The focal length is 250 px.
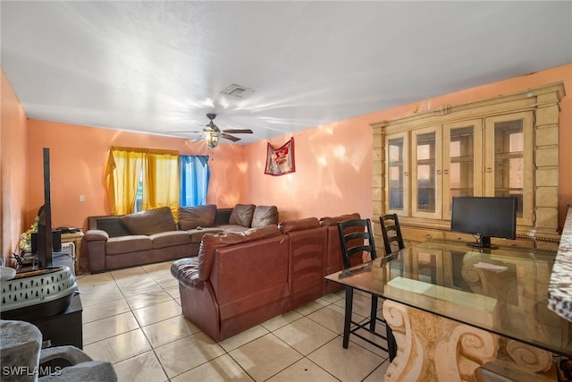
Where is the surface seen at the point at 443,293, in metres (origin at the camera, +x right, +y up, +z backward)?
(0.90, -0.59, -1.45)

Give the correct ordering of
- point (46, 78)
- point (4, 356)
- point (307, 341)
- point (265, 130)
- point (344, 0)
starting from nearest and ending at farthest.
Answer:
point (4, 356), point (344, 0), point (307, 341), point (46, 78), point (265, 130)

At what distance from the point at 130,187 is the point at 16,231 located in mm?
1910

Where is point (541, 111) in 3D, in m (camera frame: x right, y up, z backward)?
(2.17, 0.68, -2.16)

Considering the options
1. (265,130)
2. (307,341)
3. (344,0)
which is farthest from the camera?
(265,130)

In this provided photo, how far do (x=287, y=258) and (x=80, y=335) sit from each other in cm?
160

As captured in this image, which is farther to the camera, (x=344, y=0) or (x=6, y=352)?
(x=344, y=0)

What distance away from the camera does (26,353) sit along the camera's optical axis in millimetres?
674

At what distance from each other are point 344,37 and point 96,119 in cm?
403

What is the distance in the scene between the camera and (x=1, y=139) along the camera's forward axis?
7.29 feet

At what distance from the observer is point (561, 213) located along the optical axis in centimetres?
238

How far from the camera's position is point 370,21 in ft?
5.69

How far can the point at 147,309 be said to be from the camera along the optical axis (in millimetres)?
2709

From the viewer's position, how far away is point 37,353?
2.30ft

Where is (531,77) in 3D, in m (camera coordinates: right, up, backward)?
(2.42, 1.12, -2.50)

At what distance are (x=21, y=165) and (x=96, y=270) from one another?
171cm

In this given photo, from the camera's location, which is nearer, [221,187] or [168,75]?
[168,75]

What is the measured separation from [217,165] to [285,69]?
4.05m

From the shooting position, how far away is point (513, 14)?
5.49 feet

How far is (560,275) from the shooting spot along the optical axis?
0.69m

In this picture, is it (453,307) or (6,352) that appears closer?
(6,352)

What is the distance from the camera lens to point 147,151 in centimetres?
497

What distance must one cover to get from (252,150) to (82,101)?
3443 millimetres
